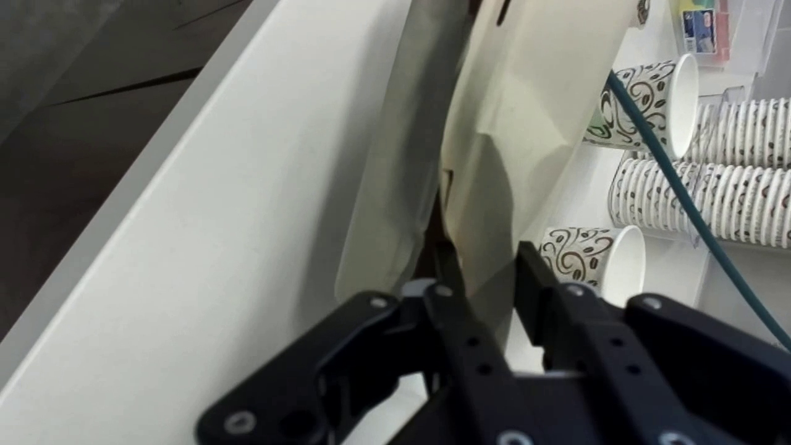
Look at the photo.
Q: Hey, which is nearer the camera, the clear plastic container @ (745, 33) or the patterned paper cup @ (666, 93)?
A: the patterned paper cup
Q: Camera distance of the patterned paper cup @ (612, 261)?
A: approximately 31.2cm
